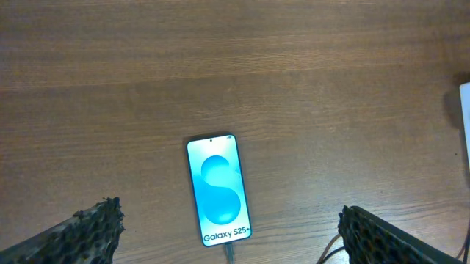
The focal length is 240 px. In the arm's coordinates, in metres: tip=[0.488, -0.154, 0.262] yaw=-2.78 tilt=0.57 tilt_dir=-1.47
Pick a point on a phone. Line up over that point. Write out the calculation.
Phone: pixel (213, 150)
Where the gripper would land: (205, 170)
Gap right in the picture ≈ 0.010 m
Gap up in the picture ≈ 0.029 m
Picture right, in the arm's axes = (cos(yaw), sin(yaw)) = (cos(-2.78), sin(-2.78)) = (-0.935, -0.354)
Picture up, in the arm's axes = (-sin(yaw), cos(yaw)) = (0.354, -0.935)
Move = gap right × picture right + gap up × picture up = 0.010 × (-0.935, -0.354) + 0.029 × (0.354, -0.935) = (0.001, -0.031) m
New position = tip + move = (0.488, -0.154) + (0.001, -0.031) = (0.489, -0.185) m
Length of the move = √(0.001² + (-0.031)²) = 0.031 m
Lined up to begin with (within 0.02 m)? 0.031 ≥ 0.02, so no
